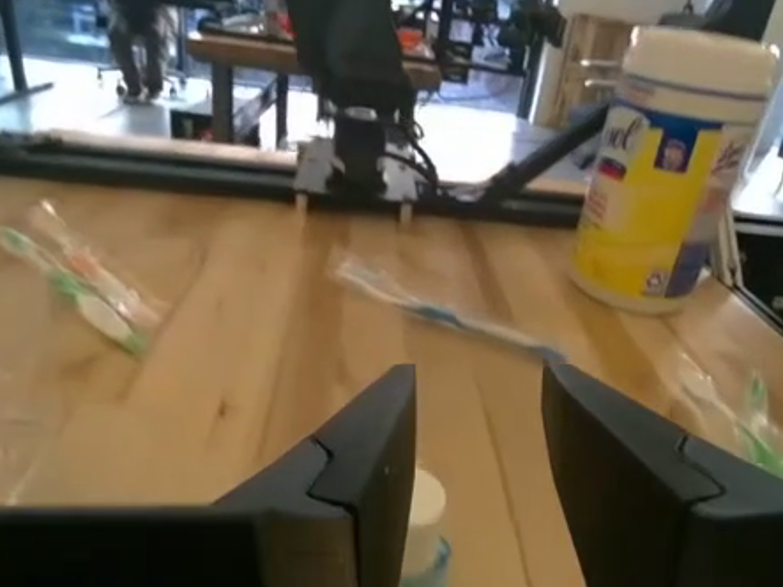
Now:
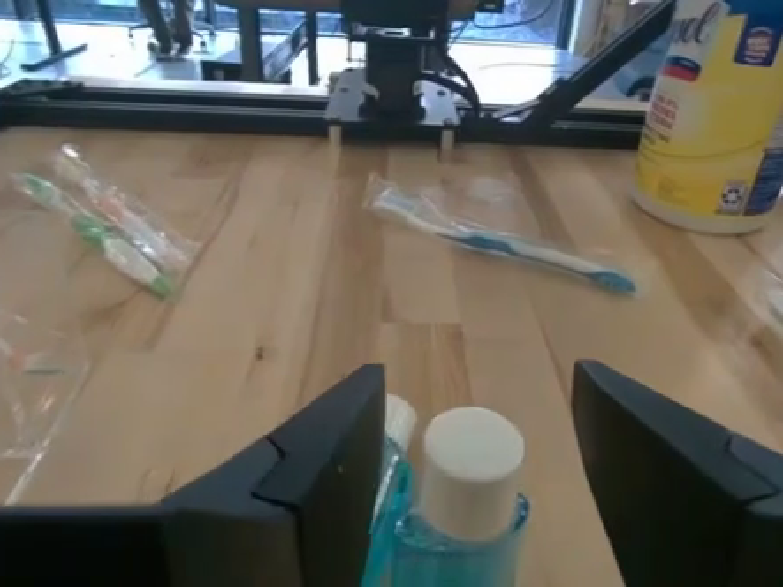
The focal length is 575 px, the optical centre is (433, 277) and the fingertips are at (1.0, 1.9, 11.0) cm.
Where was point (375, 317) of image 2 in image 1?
[331, 380]
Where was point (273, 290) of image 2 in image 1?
[237, 352]
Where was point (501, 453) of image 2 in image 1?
[429, 504]
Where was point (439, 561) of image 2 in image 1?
out of view
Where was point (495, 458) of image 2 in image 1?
[425, 508]
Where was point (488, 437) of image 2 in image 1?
[421, 492]
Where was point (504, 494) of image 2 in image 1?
[430, 536]
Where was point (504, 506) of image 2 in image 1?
[430, 546]
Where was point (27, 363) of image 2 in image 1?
[1, 412]
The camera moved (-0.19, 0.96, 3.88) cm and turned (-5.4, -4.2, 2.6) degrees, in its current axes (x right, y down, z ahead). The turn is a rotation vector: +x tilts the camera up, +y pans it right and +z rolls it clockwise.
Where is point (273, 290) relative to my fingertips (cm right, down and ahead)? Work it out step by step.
In image 1: (237, 352)
Lens distortion: small
Without the rotation = (237, 352) rotated by (5.4, 4.2, -2.6) degrees = (287, 304)
Parallax in x = 287 - 273 = 14 px
Pixels from centre = 287 - 433 = -146 px
Depth = (focal length × move right - pixels from centre × move ahead) / parallax = (575 × (-0.19) - (-146) × 3.88) / 14 = (-109.25 - (-566.48)) / 14 = 457.23 / 14 = 32.7 cm
Right of the camera = (x - centre x) × depth / focal length = (273 - 433) × 32.7 / 575 = -9.1 cm
Down from the camera = (y - centre y) × depth / focal length = (290 - 277) × 32.7 / 575 = 0.7 cm
Offset = (right, down, depth) - fingertips = (-9.1, 0.7, 32.7) - (1.0, 1.9, 11.0) = (-10.1, -1.2, 21.7) cm
Is that point where the fingertips would close? no
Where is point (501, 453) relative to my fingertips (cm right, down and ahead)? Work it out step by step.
In image 1: (429, 504)
Lens distortion: small
Without the rotation = (429, 504) rotated by (5.4, 4.2, -2.6) degrees = (479, 443)
Parallax in x = 479 - 501 = -22 px
Pixels from centre = 479 - 433 = 46 px
Depth = (focal length × move right - pixels from centre × move ahead) / parallax = (575 × (-0.19) - 46 × 3.88) / (-22) = (-109.25 - 178.48) / (-22) = -287.73 / (-22) = 13.1 cm
Right of the camera = (x - centre x) × depth / focal length = (501 - 433) × 13.1 / 575 = 1.5 cm
Down from the camera = (y - centre y) × depth / focal length = (453 - 277) × 13.1 / 575 = 4.0 cm
Offset = (right, down, depth) - fingertips = (1.5, 4.0, 13.1) - (1.0, 1.9, 11.0) = (0.5, 2.1, 2.1) cm
Is that point where the fingertips would close? no
